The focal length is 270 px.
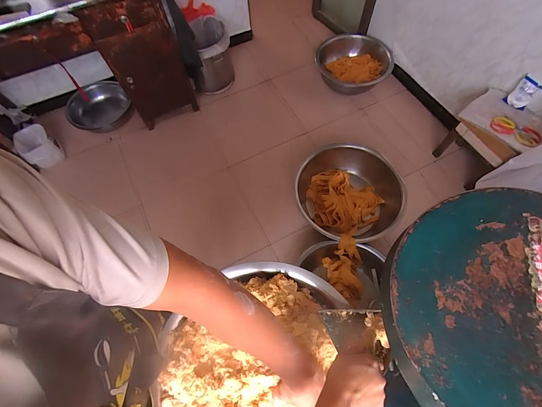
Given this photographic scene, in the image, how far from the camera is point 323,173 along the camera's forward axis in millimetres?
1651

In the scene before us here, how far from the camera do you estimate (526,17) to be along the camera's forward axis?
50.89 inches

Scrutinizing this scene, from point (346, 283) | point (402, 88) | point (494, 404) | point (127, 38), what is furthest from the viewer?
point (402, 88)

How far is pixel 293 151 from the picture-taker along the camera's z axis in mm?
1777

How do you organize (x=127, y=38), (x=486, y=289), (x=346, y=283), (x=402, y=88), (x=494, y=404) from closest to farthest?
(x=494, y=404)
(x=486, y=289)
(x=346, y=283)
(x=127, y=38)
(x=402, y=88)

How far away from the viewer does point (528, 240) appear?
0.32 metres

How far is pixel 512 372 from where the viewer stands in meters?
0.27

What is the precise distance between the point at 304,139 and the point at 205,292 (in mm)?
1567

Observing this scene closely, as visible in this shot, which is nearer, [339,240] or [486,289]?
[486,289]

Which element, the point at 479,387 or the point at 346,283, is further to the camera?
the point at 346,283

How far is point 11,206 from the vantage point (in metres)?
0.21

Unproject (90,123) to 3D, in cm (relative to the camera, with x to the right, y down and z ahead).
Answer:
(-126.4, -55.8, 187.0)

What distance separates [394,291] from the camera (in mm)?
314

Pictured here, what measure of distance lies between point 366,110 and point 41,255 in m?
2.09

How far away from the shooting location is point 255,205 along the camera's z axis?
1900 mm

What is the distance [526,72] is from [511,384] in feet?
5.69

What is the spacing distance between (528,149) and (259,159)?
4.582 feet

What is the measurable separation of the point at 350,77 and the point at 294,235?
1356mm

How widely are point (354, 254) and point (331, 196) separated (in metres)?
0.36

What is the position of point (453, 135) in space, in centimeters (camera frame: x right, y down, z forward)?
(105.8, -39.5, 154.2)

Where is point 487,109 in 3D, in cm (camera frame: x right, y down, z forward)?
(117.2, -51.0, 143.9)

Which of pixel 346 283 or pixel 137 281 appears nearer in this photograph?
pixel 137 281

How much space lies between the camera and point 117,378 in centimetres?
30.9
